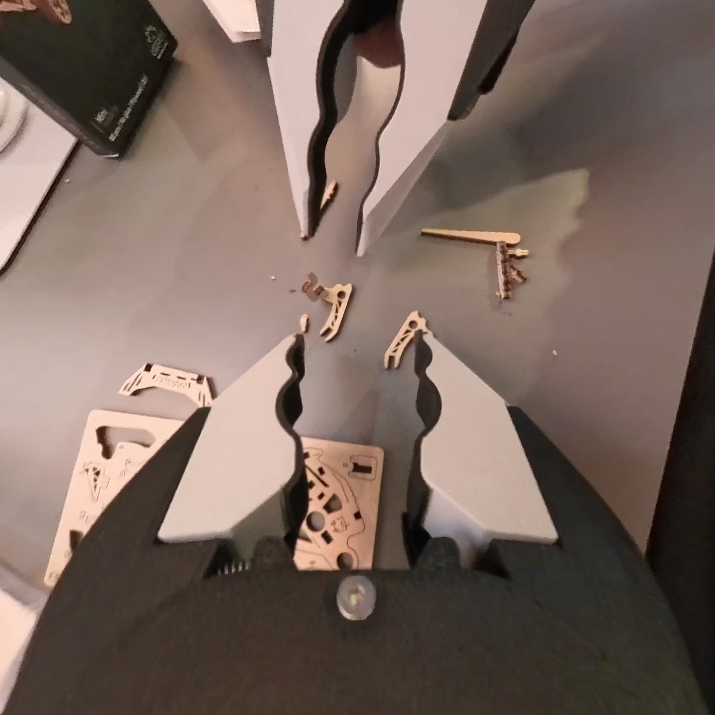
Input: how far away is the spot at (558, 485) from the camera in this shot
(in cm) Answer in JSON.
Output: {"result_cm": 7}
Input: How far from the camera would you say the spot at (378, 402) is in cm? Answer in JSON.
Output: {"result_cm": 17}
Input: How far away does the spot at (611, 443) sit from the point where this was shot in cm? Answer in JSON.
Output: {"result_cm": 16}
Input: I'd like the distance from the camera to the spot at (55, 474). (in cm) Answer in JSON.
Output: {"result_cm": 18}
Input: depth check: the spot at (9, 89) vs the spot at (628, 100), which is farther
Answer in JSON.
Output: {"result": "spot at (9, 89)"}
Input: What is the distance between the camera and the spot at (14, 707) in cm? Answer in JSON.
Output: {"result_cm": 4}
